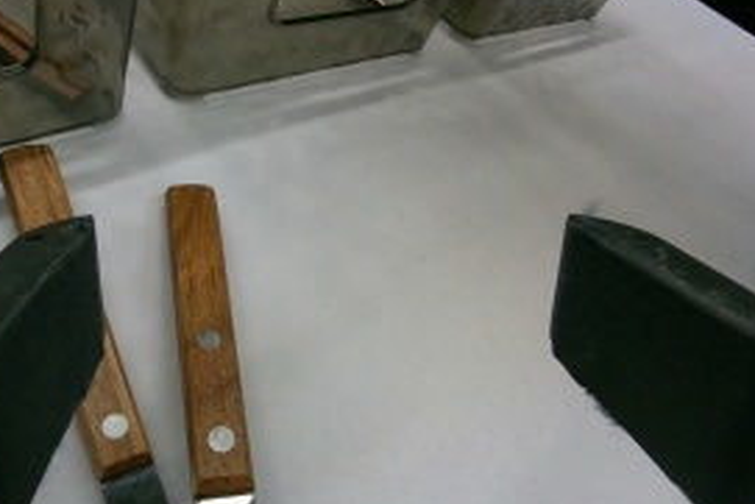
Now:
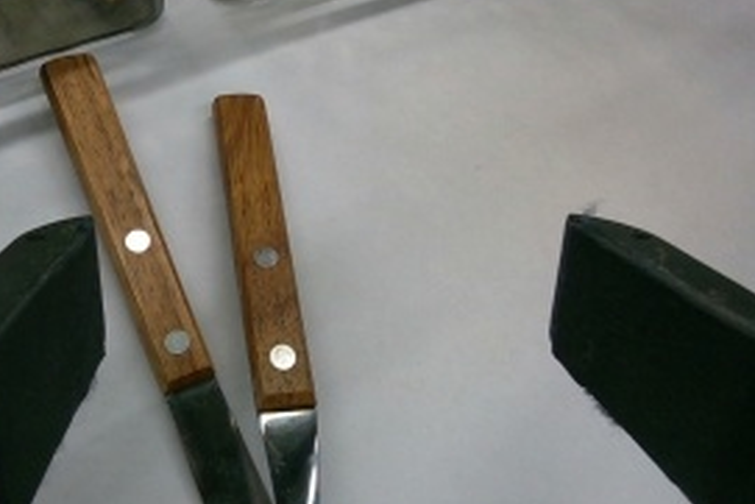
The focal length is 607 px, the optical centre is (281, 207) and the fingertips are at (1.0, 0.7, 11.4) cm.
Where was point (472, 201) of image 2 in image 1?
[418, 289]
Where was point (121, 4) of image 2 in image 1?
[81, 100]
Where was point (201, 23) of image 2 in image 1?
[159, 120]
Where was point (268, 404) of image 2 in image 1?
[204, 489]
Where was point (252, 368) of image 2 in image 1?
[190, 455]
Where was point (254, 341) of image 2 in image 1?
[193, 423]
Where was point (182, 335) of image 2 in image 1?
[121, 419]
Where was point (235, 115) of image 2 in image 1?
[185, 204]
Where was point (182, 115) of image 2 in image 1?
[134, 205]
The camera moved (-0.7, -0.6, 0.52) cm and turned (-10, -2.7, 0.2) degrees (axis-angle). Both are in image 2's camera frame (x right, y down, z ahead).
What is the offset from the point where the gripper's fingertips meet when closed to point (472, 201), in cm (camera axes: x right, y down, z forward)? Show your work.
Same point in image 1: (418, 289)
Lens distortion: small
With the camera's turn undone = (418, 289) rotated by (10, 2.7, -0.2) degrees = (447, 182)
Parallax in x = 447 − 472 = -25 px
Pixels from centre = 447 − 281 = 166 px
Depth = (focal length × move right − pixels from centre × move ahead) ÷ parallax = (607 × (-0.7) − 166 × 0.52) ÷ (-25) = (-424.9 − 86.32) ÷ (-25) = -511.22 ÷ (-25) = 20.4 cm
Right of the camera = (x − centre x) × depth ÷ focal length = (472 − 281) × 20.4 ÷ 607 = 6.4 cm
Down from the camera = (y − centre y) × depth ÷ focal length = (201 − 207) × 20.4 ÷ 607 = -0.2 cm
From the fingertips = (right, down, depth) − fingertips = (6.4, -0.2, 20.4) − (1.0, 0.7, 11.4) = (5.4, -0.9, 9.0) cm
Would the fingertips close on that exact spot? no
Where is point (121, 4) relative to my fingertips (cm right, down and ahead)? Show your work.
Same point in image 1: (81, 100)
Lens distortion: small
With the camera's turn undone = (81, 100) rotated by (10, 2.7, -0.2) degrees = (103, -11)
Parallax in x = 103 − 121 = -18 px
Pixels from centre = 103 − 281 = -178 px
Depth = (focal length × move right − pixels from centre × move ahead) ÷ parallax = (607 × (-0.7) − (-178) × 0.52) ÷ (-18) = (-424.9 − (-92.56)) ÷ (-18) = -332.34 ÷ (-18) = 18.5 cm
Right of the camera = (x − centre x) × depth ÷ focal length = (121 − 281) × 18.5 ÷ 607 = -4.9 cm
Down from the camera = (y − centre y) × depth ÷ focal length = (4 − 207) × 18.5 ÷ 607 = -6.2 cm
From the fingertips = (right, down, depth) − fingertips = (-4.9, -6.2, 18.5) − (1.0, 0.7, 11.4) = (-5.9, -6.9, 7.1) cm
Would the fingertips close on that exact spot? no
